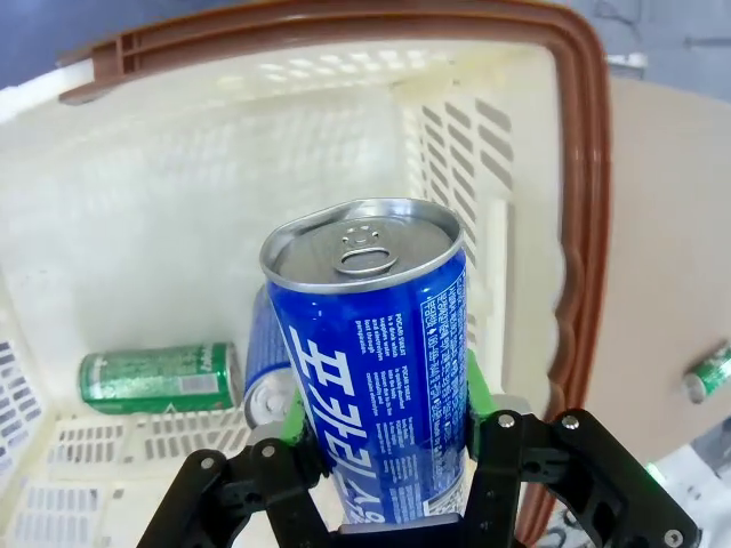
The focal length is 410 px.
Q1. What's the camera's distance to the surface at [160, 226]?
A) 28.1 cm B) 53.8 cm C) 103.1 cm D) 14.7 cm
A1. A

Q2. Estimate the distance between the camera and the surface at [292, 330].
A) 9.8 cm B) 5.5 cm
A2. A

Q3. Measure the straight-line distance from the surface at [514, 244] to the surface at [292, 330].
A) 10.6 cm B) 21.4 cm C) 43.1 cm
A3. A

